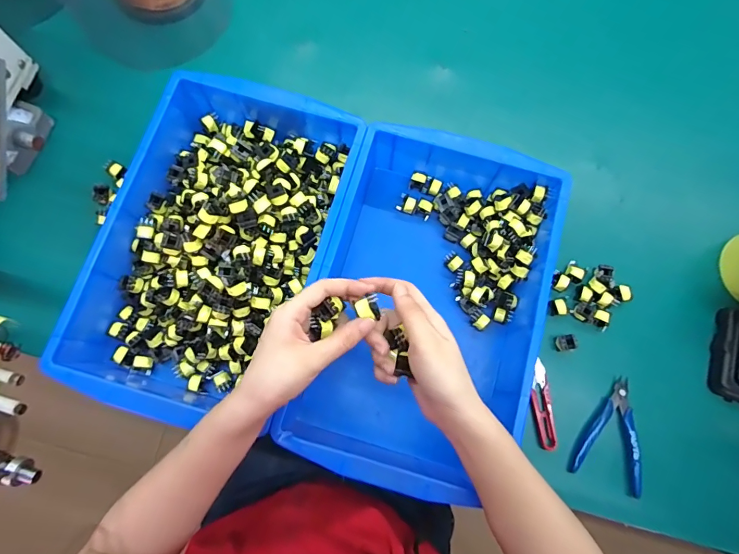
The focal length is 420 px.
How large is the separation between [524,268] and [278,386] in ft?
0.960

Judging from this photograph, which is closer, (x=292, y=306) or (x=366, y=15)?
(x=292, y=306)

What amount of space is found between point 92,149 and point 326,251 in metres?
0.407

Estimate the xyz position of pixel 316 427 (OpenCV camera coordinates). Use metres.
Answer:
(-0.059, 0.168, 0.469)

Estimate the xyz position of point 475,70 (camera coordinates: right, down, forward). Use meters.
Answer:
(0.179, -0.351, 0.707)

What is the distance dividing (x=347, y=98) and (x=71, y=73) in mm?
401

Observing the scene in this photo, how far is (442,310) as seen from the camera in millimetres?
508

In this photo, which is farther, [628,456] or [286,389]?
[628,456]

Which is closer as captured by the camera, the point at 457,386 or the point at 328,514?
the point at 457,386

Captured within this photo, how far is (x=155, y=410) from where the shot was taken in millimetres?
412

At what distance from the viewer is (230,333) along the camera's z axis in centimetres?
43.5

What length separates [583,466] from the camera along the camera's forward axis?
46.6 centimetres

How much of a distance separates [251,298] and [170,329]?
0.313ft

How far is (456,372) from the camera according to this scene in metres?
0.332

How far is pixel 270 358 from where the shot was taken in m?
0.326

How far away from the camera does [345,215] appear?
1.453 ft

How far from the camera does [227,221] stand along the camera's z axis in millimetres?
438

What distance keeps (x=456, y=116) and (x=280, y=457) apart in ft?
2.021

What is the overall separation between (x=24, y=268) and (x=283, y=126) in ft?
1.282

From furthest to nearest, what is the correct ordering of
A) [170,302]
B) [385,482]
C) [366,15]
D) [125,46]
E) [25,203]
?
1. [366,15]
2. [125,46]
3. [25,203]
4. [170,302]
5. [385,482]

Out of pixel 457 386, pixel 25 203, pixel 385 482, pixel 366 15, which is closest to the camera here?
pixel 457 386

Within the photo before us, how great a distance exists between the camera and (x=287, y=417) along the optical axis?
466 millimetres

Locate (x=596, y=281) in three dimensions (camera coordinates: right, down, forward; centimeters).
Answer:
(26.6, 0.6, 49.0)
